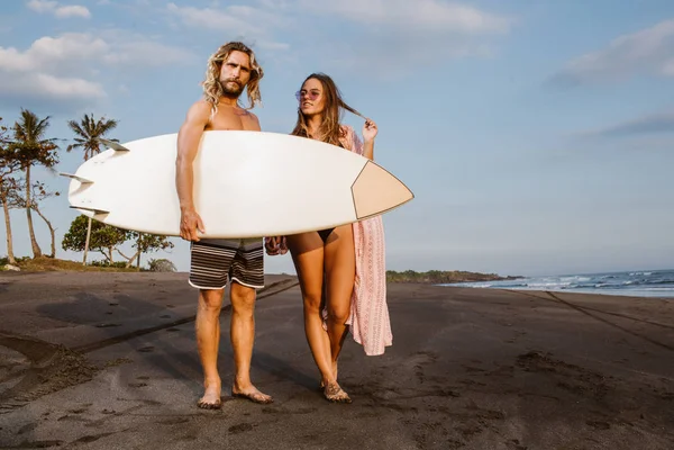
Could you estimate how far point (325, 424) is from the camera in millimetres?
2273

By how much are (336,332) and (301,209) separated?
67 cm

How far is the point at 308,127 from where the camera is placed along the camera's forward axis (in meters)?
3.00

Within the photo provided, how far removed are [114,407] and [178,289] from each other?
5.15 m

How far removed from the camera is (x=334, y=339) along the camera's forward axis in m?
2.89

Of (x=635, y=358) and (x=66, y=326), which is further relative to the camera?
(x=66, y=326)

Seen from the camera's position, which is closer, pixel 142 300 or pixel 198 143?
pixel 198 143

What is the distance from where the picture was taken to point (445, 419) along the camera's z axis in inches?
93.7

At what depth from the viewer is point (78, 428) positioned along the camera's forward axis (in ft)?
7.22

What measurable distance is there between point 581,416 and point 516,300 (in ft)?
17.2

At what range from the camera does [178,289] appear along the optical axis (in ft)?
24.7

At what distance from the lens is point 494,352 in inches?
156

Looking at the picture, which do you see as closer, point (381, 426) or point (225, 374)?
point (381, 426)

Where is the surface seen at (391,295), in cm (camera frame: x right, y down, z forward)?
(80, 103, 799)

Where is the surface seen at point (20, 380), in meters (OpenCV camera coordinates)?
(-1.77, 0.87, 3.04)

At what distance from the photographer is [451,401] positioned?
2.68m

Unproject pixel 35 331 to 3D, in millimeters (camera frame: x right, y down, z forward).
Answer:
(-2496, 878, 4496)

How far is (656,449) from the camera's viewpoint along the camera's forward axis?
209 centimetres

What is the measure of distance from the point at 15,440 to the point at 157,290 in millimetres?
5372

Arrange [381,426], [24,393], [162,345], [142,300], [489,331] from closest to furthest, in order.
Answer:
[381,426] → [24,393] → [162,345] → [489,331] → [142,300]

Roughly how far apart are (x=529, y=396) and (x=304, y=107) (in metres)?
1.90

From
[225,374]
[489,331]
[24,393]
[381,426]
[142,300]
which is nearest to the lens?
[381,426]

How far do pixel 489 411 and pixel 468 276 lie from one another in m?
42.4
